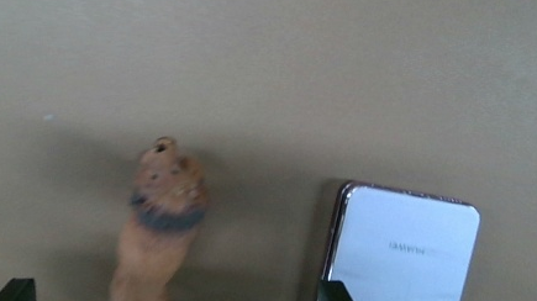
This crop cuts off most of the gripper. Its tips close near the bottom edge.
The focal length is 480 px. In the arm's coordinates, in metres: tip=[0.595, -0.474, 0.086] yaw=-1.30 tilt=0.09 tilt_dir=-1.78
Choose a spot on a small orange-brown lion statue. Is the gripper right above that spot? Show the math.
Small orange-brown lion statue: pixel (157, 241)
Where the gripper would land: (177, 239)
Offset right in the image ≈ -0.008 m
Offset up in the image ≈ 0.000 m
Image right, in the arm's axes = (cos(yaw), sin(yaw)) = (cos(-1.30), sin(-1.30)) = (0.267, -0.964)
Image up, in the arm's axes = (-sin(yaw), cos(yaw)) = (0.964, 0.267)
Move = offset right × image right + offset up × image up = -0.008 × (0.267, -0.964) + 0.000 × (0.964, 0.267) = (-0.002, 0.008) m
New position = tip + move = (0.595, -0.474) + (-0.002, 0.008) = (0.593, -0.466) m
Distance to move = √((-0.002)² + 0.008²) = 0.008 m
Lined up (within 0.02 m)? 0.008 < 0.02, so yes
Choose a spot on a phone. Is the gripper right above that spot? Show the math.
Phone: pixel (405, 267)
Where the gripper would land: (177, 239)
Offset right in the image ≈ 0.119 m
Offset up in the image ≈ -0.033 m
Image right, in the arm's axes = (cos(yaw), sin(yaw)) = (cos(-1.30), sin(-1.30)) = (0.267, -0.964)
Image up, in the arm's axes = (-sin(yaw), cos(yaw)) = (0.964, 0.267)
Move = offset right × image right + offset up × image up = 0.119 × (0.267, -0.964) + (-0.033) × (0.964, 0.267) = (0.000, -0.124) m
New position = tip + move = (0.595, -0.474) + (0.000, -0.124) = (0.595, -0.598) m
Distance to move = √(0.000² + (-0.124)²) = 0.124 m
Lined up (within 0.02 m)? 0.124 ≥ 0.02, so no
